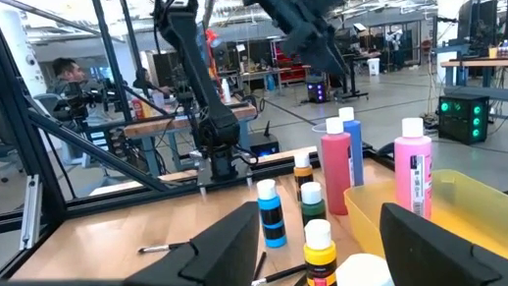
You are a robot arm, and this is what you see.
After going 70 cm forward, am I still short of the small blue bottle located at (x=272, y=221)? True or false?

False.

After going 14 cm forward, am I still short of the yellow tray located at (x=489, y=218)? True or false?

True.

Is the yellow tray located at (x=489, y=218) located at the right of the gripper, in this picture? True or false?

True.

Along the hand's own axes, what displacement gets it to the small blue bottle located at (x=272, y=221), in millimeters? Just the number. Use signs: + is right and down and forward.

-43, 190, 310

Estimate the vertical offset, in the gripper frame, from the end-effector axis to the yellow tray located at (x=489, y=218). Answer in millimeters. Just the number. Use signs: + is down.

171

